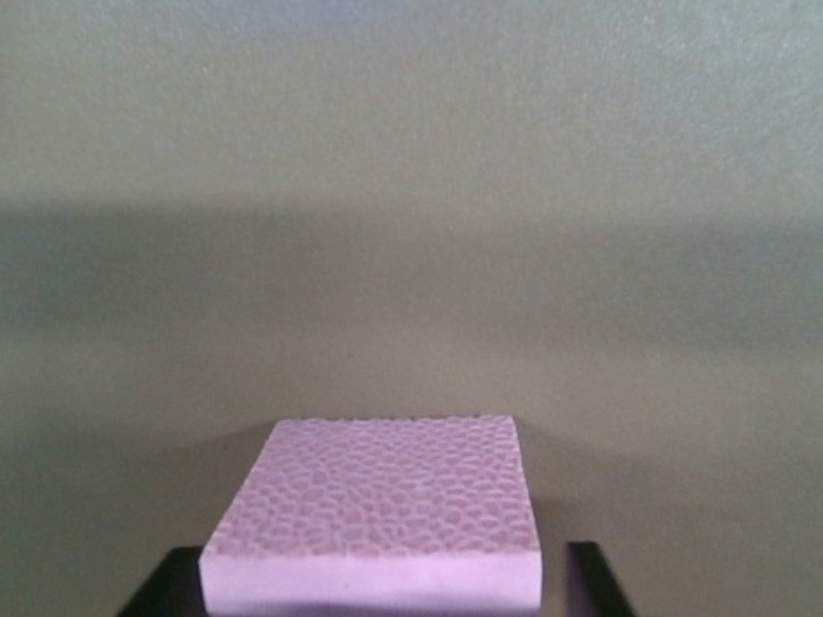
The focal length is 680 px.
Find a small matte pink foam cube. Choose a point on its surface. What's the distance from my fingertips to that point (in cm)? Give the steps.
Where the fingertips would meet: at (388, 558), depth ≈ 16.4 cm
Small matte pink foam cube: at (372, 558), depth ≈ 11.6 cm
Forward = object depth - fingertip depth = 11.6 - 16.4 = -4.8 cm
Right of the fingertips ≈ 0.0 cm
Down from the fingertips ≈ -1.7 cm
Distance = √(forward² + right² + down²) = √((-4.8)² + 0.0² + (-1.7)²) = 5.1 cm
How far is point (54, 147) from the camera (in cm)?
15.8
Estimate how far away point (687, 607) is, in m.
0.184
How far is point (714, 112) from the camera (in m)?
0.152
